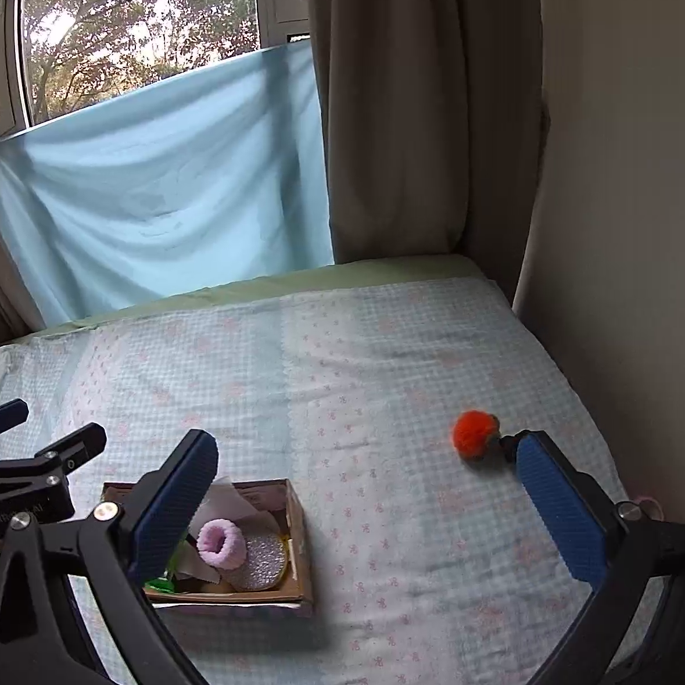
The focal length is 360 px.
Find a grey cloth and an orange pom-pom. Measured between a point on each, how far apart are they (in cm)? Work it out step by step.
Grey cloth: at (426, 31), depth ≈ 54.2 cm
Orange pom-pom: at (474, 427), depth ≈ 50.1 cm
Difference across the image ≈ 77.2 cm
Depth difference = 54.2 - 50.1 = 4.1 cm
Distance = √(difference across the image² + depth difference²) = √(77.2² + 4.1²) = 77.3 cm
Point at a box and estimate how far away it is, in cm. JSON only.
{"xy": [291, 598], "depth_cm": 31.5}
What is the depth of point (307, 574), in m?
0.37
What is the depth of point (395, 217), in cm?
88.4
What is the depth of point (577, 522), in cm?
6.9
